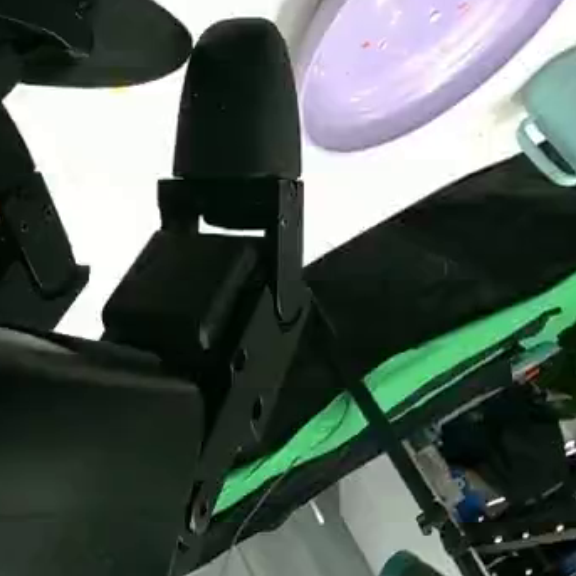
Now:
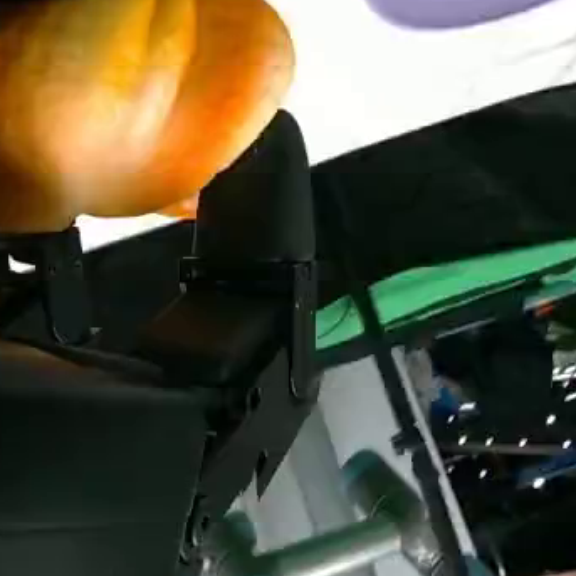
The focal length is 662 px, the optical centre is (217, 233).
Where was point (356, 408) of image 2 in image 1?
[380, 514]
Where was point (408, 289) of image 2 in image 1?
[398, 376]
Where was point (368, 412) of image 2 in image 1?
[392, 517]
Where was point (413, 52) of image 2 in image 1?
[350, 169]
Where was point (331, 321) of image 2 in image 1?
[336, 418]
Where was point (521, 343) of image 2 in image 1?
[525, 421]
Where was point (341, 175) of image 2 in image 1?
[314, 283]
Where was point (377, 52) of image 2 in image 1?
[321, 174]
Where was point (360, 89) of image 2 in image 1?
[315, 205]
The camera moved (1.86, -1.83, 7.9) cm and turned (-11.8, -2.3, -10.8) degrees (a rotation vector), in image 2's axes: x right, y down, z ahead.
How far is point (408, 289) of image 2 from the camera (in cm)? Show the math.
In image 1: (398, 376)
Lens distortion: small
Without the rotation = (398, 376) rotated by (11.8, 2.3, 10.8) degrees = (404, 272)
Disparity in y = 272 - 289 = -17 px
Pixels from centre = 272 - 233 = 39 px
Depth = (focal length × move down - pixels from centre × move ahead) / disparity = (662 × (-1.83) - 39 × 7.9) / (-17) = (-1211.46 - 308.1) / (-17) = -1519.56 / (-17) = 89.4 cm
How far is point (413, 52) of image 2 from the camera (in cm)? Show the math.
In image 1: (350, 169)
Lens distortion: small
Without the rotation = (350, 169) rotated by (11.8, 2.3, 10.8) degrees = (407, 57)
Disparity in x = 407 - 413 = -6 px, too small to triangulate
Depth by eye ≈ 39.3 cm
